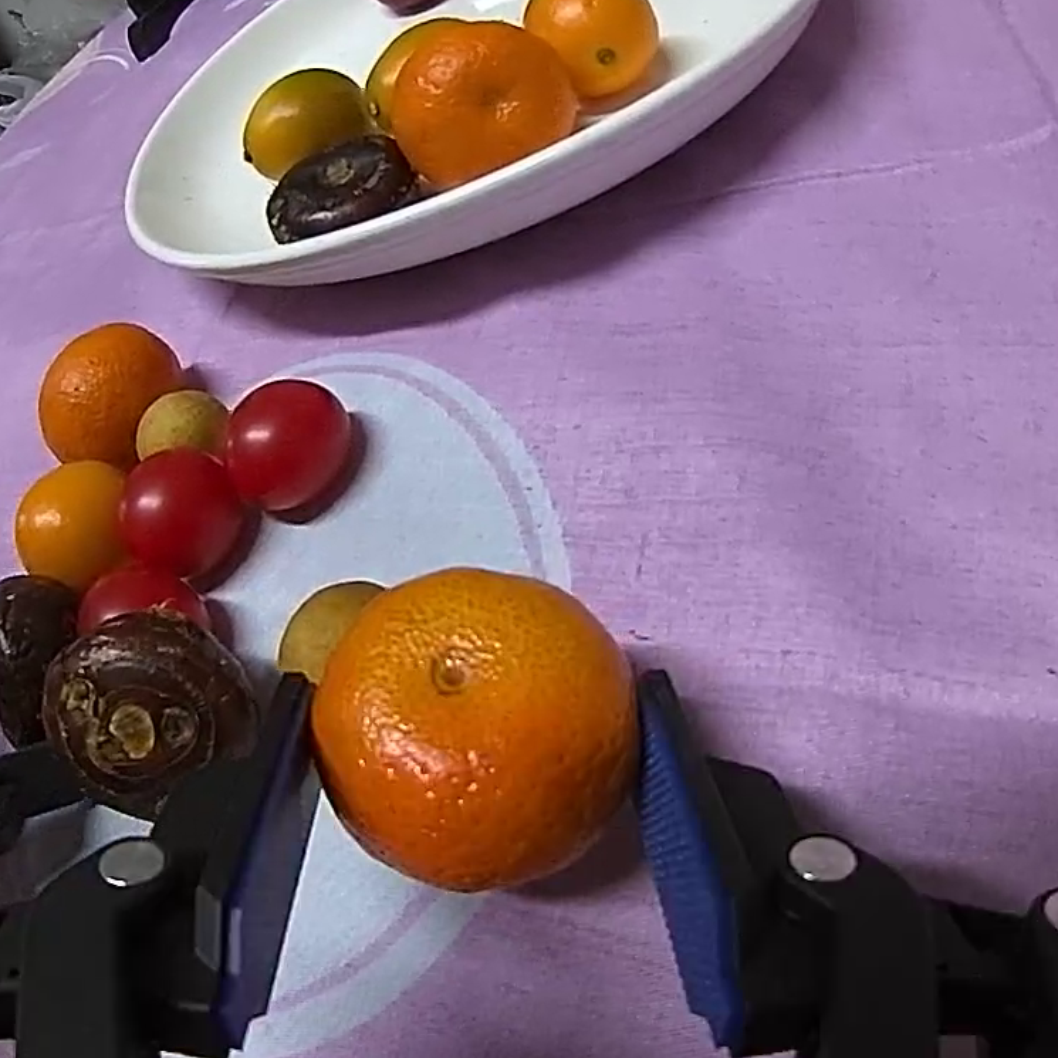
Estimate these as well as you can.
The mandarin located at x=473, y=729 has a width of 4.2 cm.
